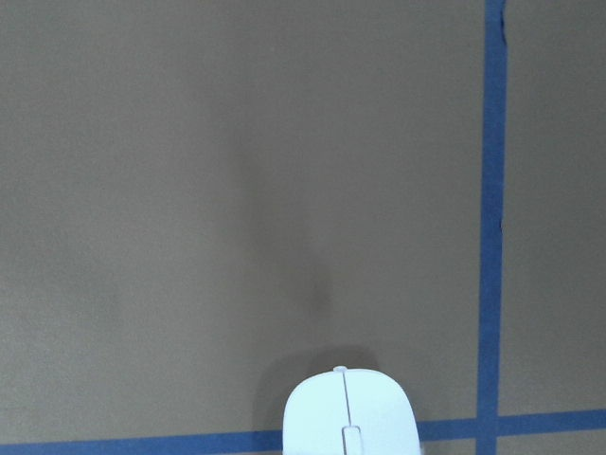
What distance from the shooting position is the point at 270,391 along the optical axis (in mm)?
201

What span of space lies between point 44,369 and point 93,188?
0.276ft

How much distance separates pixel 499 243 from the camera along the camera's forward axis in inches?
7.83

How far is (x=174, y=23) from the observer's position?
18.0 cm

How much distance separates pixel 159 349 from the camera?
0.643 feet

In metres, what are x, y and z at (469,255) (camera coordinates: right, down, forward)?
(0.075, 0.012, 0.199)

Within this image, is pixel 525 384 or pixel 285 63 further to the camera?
pixel 525 384

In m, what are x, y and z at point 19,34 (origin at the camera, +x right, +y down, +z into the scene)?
(-0.114, -0.078, 0.175)

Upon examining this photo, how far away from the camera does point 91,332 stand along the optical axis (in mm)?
194

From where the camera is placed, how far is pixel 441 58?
189mm

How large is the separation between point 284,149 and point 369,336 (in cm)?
9.2

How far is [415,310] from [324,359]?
0.047 m

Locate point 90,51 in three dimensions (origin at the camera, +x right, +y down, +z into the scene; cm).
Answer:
(-8.7, -7.3, 17.9)

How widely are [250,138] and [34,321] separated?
0.124 metres

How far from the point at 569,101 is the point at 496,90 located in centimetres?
3.4

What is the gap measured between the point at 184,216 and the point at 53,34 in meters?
0.089

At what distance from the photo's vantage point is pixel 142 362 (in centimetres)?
19.6

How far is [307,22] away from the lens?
0.603 ft

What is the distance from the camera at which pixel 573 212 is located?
199 mm
